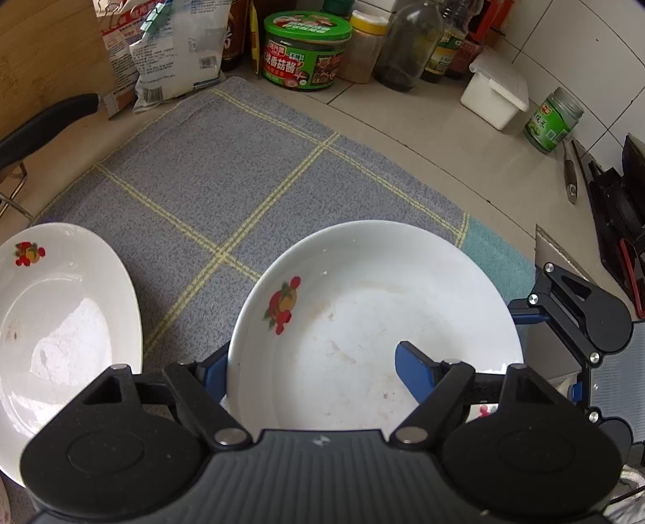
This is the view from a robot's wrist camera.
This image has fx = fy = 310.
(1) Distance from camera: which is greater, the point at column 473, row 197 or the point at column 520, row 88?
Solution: Given the point at column 473, row 197 and the point at column 520, row 88, the farther one from the lens is the point at column 520, row 88.
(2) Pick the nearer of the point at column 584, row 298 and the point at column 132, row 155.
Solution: Of the point at column 584, row 298 and the point at column 132, row 155, the camera is closer to the point at column 584, row 298.
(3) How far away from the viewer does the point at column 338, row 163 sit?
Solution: The point at column 338, row 163 lies at roughly 0.276 m from the camera.
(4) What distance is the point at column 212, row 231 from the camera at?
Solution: As far as I can tell, the point at column 212, row 231 is 0.218 m from the camera.
